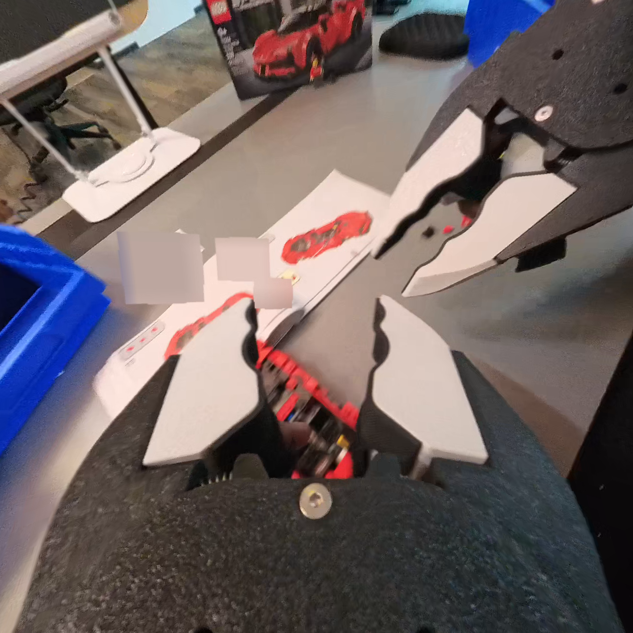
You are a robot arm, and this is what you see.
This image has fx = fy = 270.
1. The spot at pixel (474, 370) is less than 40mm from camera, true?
no
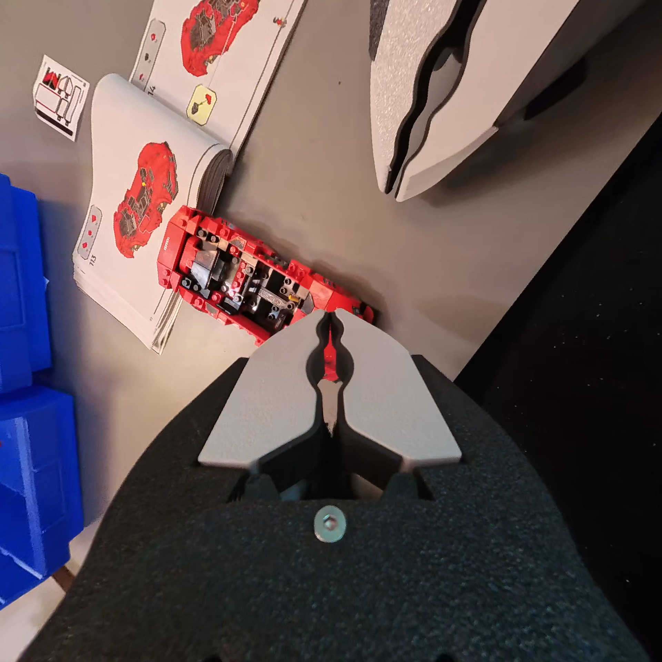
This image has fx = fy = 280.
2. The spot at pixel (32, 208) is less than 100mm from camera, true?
no
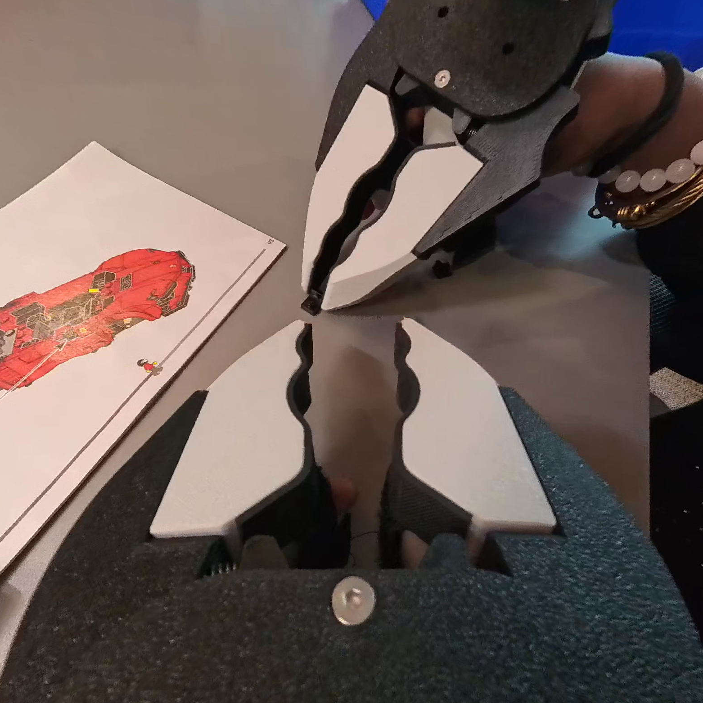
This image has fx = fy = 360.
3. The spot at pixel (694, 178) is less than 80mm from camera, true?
no
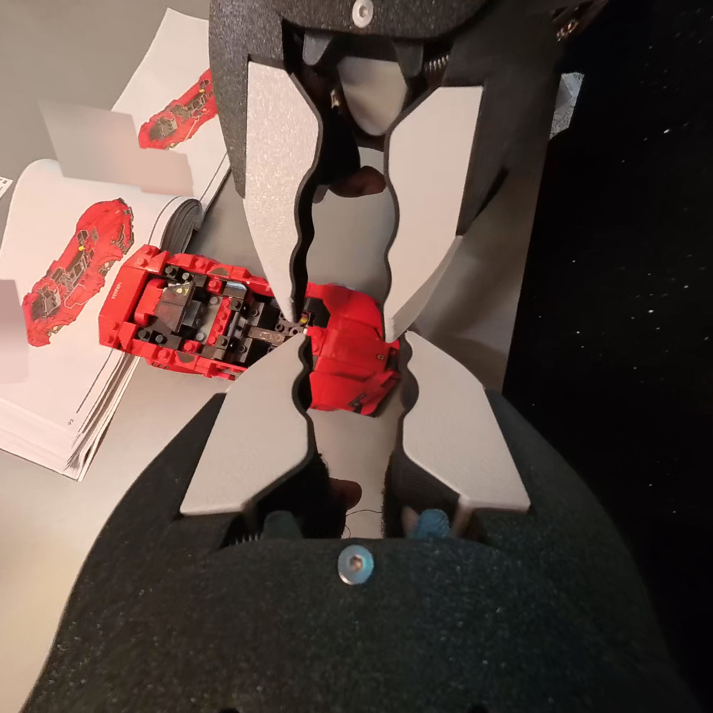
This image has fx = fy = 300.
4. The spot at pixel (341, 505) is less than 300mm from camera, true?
yes
